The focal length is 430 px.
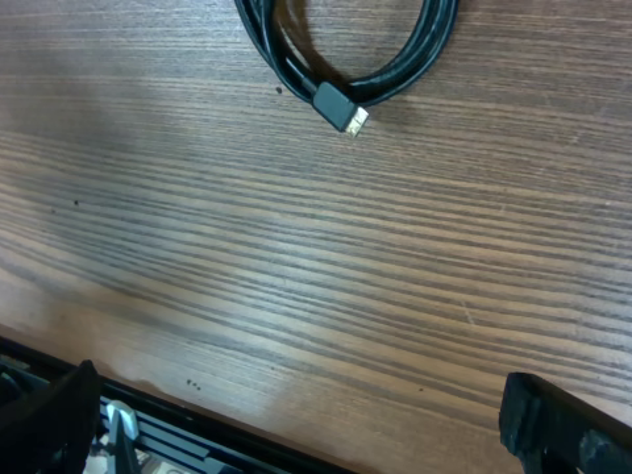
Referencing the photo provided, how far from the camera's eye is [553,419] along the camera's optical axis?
8.0 centimetres

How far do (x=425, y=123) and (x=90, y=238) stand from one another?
258 millimetres

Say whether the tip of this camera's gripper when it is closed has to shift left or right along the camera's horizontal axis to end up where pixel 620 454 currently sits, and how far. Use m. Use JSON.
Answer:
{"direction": "right", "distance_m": 0.048}

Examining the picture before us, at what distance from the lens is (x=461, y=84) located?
178mm

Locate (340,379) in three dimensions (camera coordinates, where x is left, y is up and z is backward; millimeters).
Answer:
(-16, -93, -278)

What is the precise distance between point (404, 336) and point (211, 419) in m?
0.20

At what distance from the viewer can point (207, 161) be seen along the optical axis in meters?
0.24

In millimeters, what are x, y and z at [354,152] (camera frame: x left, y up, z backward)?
(-19, 41, -208)

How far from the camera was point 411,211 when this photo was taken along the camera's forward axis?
0.21 metres

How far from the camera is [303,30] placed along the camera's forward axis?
0.19 meters

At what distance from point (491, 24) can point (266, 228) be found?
0.15m

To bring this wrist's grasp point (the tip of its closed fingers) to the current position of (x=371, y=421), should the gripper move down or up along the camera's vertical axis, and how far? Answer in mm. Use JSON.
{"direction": "down", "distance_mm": 89}

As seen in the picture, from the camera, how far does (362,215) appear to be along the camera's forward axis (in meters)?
0.22

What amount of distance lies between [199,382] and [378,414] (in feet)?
0.49

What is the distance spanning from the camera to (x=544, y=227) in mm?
190

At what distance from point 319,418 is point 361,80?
0.23 metres

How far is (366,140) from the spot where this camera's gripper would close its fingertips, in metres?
0.14

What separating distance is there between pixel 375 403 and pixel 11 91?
1.049ft

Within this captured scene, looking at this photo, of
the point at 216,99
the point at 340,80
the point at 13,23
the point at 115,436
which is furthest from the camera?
the point at 115,436

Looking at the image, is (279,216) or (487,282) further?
(279,216)

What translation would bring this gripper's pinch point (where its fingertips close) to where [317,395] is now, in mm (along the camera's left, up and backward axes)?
(-4, -74, -198)

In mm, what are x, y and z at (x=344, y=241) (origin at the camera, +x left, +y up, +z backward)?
(-15, -3, -232)

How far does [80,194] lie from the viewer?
0.978 feet

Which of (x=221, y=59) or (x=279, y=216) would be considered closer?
(x=221, y=59)

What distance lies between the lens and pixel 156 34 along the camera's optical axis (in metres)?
0.22

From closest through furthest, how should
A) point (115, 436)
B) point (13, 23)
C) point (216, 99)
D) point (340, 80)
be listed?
point (340, 80) < point (216, 99) < point (13, 23) < point (115, 436)

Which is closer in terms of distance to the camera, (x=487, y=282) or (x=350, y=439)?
(x=487, y=282)
